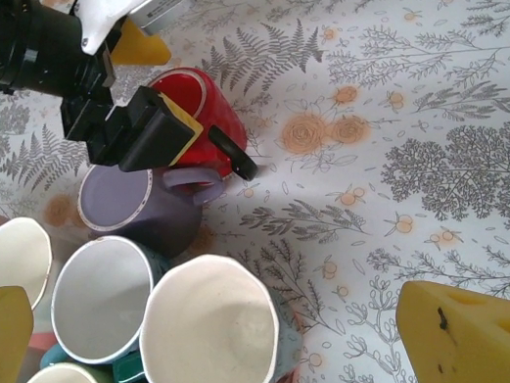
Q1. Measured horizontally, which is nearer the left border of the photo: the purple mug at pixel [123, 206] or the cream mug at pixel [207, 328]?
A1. the purple mug

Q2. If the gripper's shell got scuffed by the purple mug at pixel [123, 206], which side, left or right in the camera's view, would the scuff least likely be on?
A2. right

